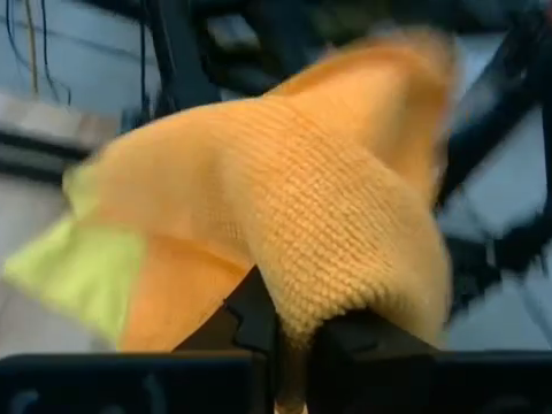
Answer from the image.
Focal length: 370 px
How far are you from the orange towel at <308, 292>? Measure from the fingertips. Give it in cm.
3 cm.
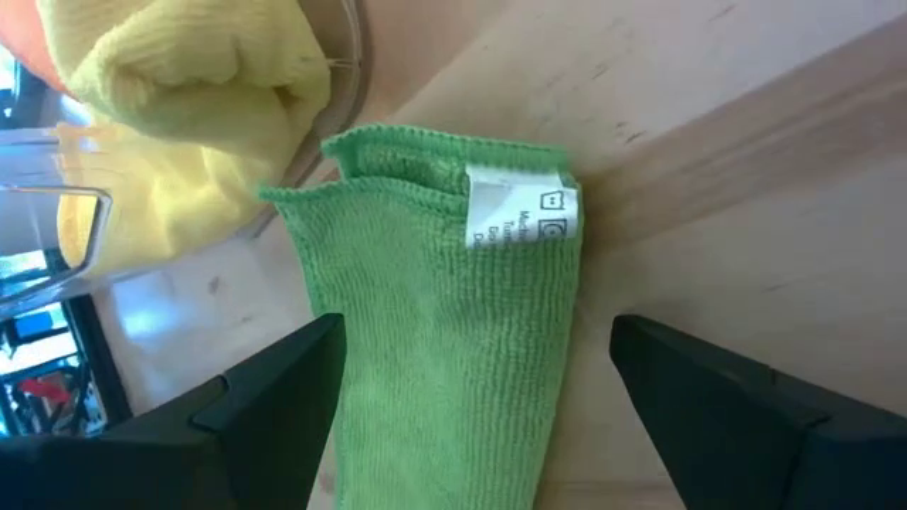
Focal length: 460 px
How far are you from the white care label? Measure from the fingertips. Give it in cm.
3 cm.
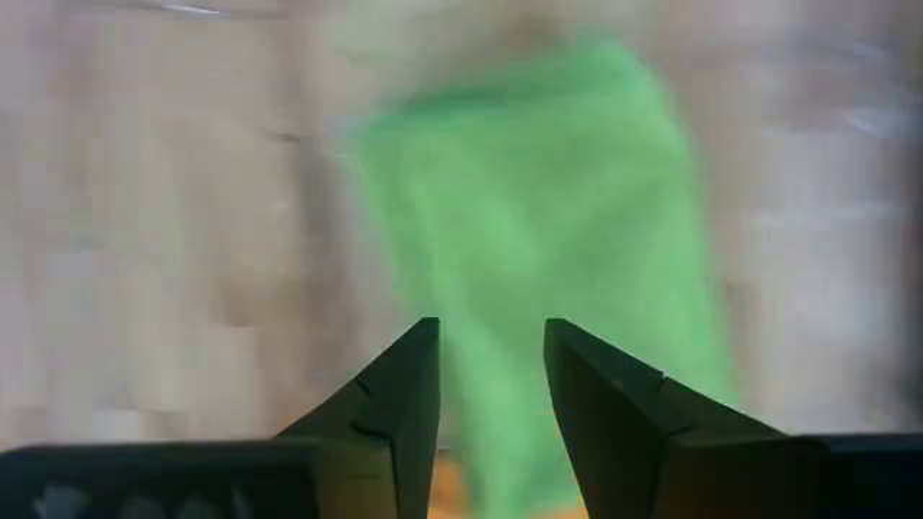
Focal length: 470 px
How far are you from the folded towel at <548, 202>? Measure from the fingertips. Give it in cm.
7 cm.
